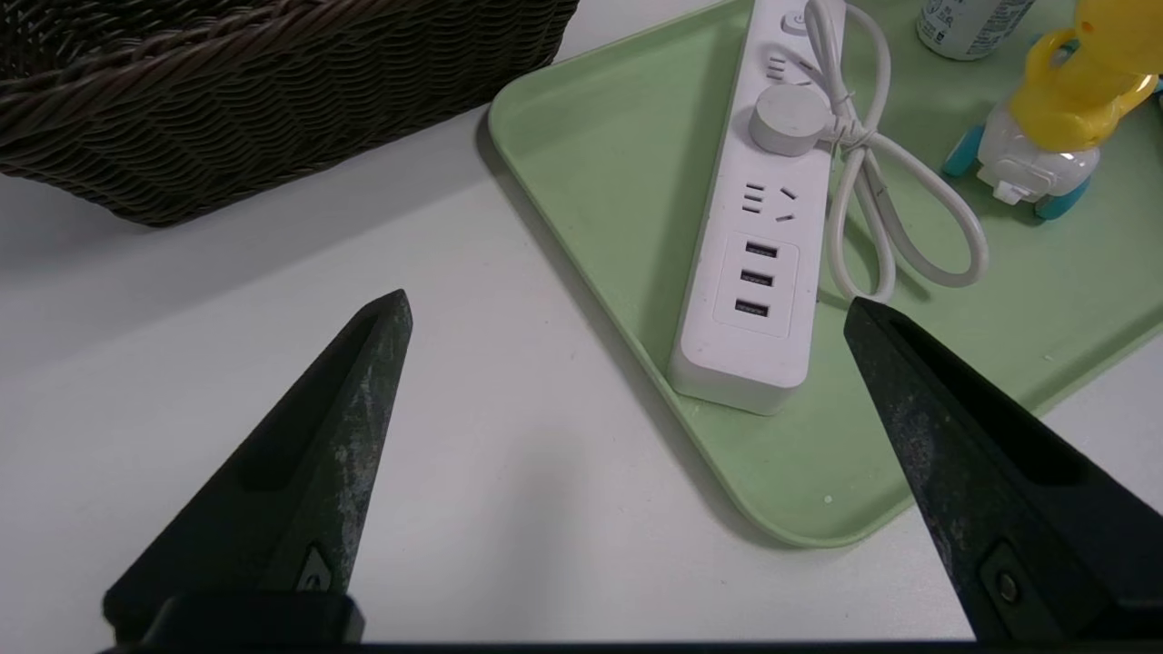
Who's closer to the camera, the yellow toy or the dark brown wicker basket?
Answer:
The dark brown wicker basket is closer to the camera.
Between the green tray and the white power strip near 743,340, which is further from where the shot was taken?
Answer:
The green tray is the farther one.
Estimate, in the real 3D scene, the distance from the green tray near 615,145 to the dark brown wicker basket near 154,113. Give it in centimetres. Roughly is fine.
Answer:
20cm
